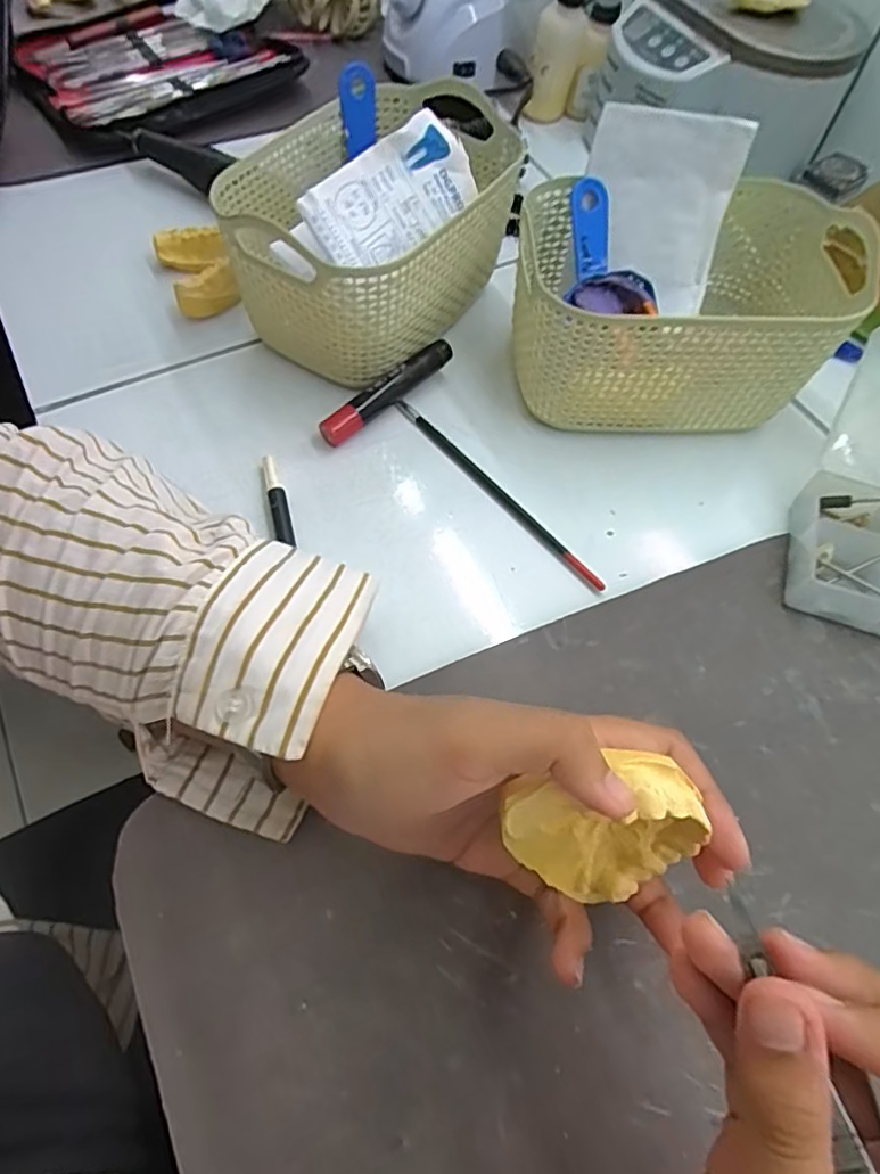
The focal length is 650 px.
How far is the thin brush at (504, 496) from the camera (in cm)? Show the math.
Edges: (398, 402), (603, 592)
Real size across the line of sight ≈ 14.9 cm
Size in pixels = √((603 - 398)² + (592 - 402)²) = 280 px
Depth = focal length · real size / size in pixels = 650 · 14.9 / 280 = 34.6 cm
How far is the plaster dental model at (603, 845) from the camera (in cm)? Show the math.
Edges: (501, 826), (711, 826)
Real size across the line of sight ≈ 6.8 cm
Size in pixels = 711 - 501 = 210 px
Depth = focal length · real size / size in pixels = 650 · 6.8 / 210 = 21.0 cm
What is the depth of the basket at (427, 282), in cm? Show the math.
Edges: (244, 310), (519, 131)
Real size across the line of sight ≈ 19.3 cm
Size in pixels = √((519 - 244)² + (310 - 131)²) = 328 px
Depth = focal length · real size / size in pixels = 650 · 19.3 / 328 = 38.2 cm
